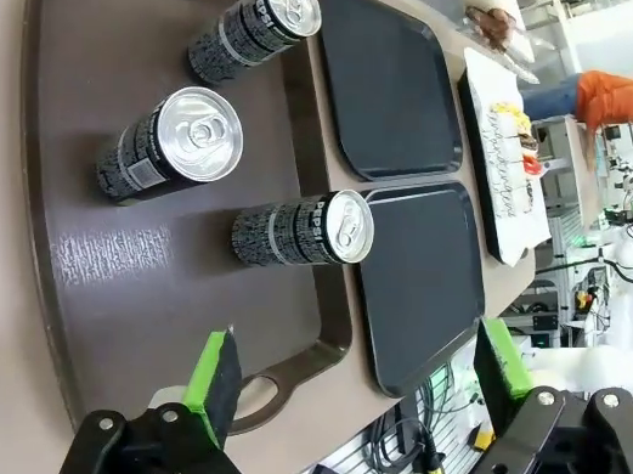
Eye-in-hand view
[request] What's the grasp width for the can at [322, 227]?
[1] 47 millimetres
[2] 90 millimetres
[reply] 1
[request] What distance separates the brown tray at [142, 278] from the can at [322, 227]?
[1] 26 millimetres
[2] 80 millimetres
[3] 46 millimetres
[4] 141 millimetres
[reply] 4
[request] For this image, determine the depth of the can at [322, 227].
[1] 287 millimetres
[2] 90 millimetres
[3] 161 millimetres
[4] 51 millimetres
[reply] 1
